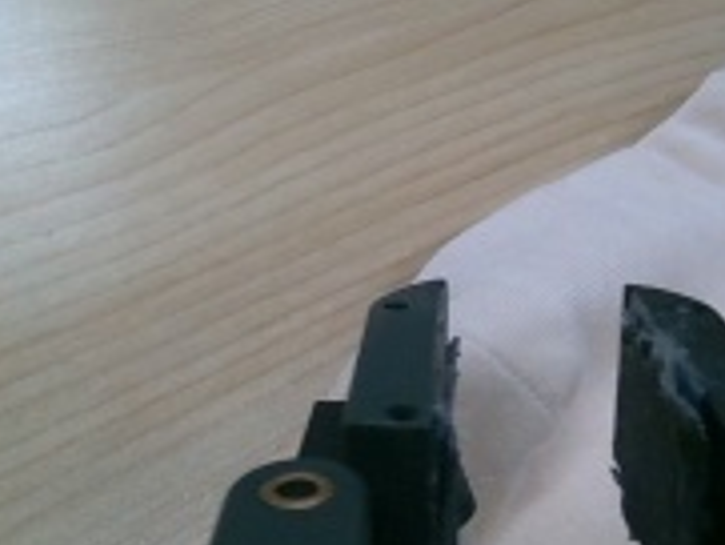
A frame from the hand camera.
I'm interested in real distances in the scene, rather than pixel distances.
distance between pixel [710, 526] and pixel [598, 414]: 0.063 m
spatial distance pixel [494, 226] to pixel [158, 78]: 0.089 m
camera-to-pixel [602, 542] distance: 0.116 m
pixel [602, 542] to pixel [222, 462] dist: 0.060 m
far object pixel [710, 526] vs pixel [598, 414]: pixel [598, 414]
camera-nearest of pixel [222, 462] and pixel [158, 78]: pixel [222, 462]
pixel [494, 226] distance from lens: 0.156 m
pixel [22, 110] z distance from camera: 0.187 m
